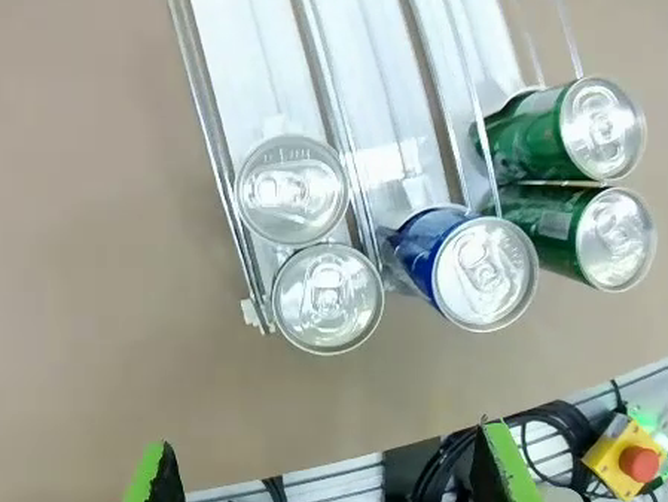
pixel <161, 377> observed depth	36.8 cm
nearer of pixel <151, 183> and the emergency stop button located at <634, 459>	pixel <151, 183>
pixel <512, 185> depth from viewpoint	34.2 cm
